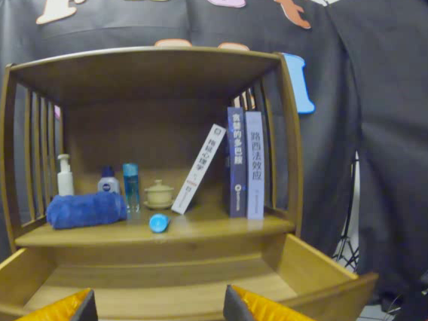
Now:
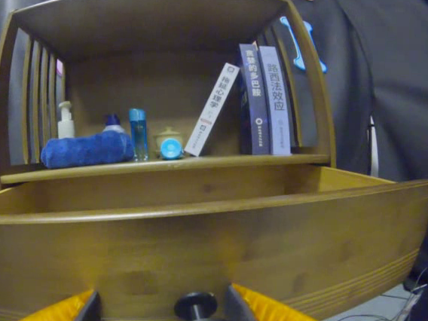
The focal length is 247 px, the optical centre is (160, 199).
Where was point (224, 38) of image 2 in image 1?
[214, 90]
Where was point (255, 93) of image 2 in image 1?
[237, 160]
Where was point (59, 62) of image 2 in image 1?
[57, 108]
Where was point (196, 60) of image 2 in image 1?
[187, 108]
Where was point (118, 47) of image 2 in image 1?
[113, 97]
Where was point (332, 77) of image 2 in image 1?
[319, 116]
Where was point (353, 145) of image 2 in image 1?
[333, 186]
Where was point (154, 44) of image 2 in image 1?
[148, 95]
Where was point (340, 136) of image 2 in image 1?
[320, 180]
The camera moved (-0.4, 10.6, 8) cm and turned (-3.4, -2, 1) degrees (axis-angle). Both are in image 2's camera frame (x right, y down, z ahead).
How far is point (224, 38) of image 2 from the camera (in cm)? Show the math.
Match in image 1: (214, 90)
Lens distortion: too large to triangulate
Depth by eye: about 50.3 cm
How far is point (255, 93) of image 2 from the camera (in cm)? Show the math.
Match in image 1: (237, 160)
Lens distortion: too large to triangulate
Depth by eye: about 41.2 cm
